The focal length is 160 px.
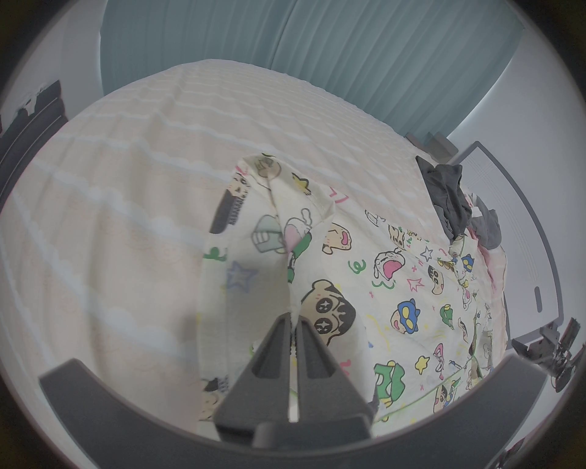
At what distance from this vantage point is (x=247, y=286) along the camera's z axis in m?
0.11

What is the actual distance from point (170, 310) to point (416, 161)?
871 mm

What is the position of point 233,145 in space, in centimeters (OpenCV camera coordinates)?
(-7.6, -11.3, 17.8)

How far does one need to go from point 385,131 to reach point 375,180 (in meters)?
0.65

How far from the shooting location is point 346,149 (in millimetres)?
292

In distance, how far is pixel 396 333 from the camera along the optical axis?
0.415 ft

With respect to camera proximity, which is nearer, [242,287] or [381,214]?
[242,287]

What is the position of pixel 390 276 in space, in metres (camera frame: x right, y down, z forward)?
(0.111, 0.048, 0.159)

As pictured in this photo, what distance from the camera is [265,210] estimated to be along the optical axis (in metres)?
0.14

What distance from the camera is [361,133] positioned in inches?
16.29

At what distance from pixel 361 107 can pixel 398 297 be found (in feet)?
4.72

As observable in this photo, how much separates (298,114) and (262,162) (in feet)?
0.87

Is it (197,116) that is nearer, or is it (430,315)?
(430,315)

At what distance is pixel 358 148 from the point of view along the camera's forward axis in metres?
0.32

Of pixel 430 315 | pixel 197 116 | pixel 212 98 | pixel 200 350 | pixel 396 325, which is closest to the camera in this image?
pixel 200 350

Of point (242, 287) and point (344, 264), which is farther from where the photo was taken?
point (344, 264)

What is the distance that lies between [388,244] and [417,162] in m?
0.64

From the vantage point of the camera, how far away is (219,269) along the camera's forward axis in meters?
0.11

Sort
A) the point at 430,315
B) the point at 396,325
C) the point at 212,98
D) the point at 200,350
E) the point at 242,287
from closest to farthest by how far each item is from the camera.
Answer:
the point at 200,350, the point at 242,287, the point at 396,325, the point at 430,315, the point at 212,98

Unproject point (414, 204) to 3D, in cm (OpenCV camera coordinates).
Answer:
(26.6, -6.7, 29.1)

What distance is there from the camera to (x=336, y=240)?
0.497 ft

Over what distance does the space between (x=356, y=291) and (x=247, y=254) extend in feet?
0.34

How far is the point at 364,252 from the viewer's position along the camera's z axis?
0.16m
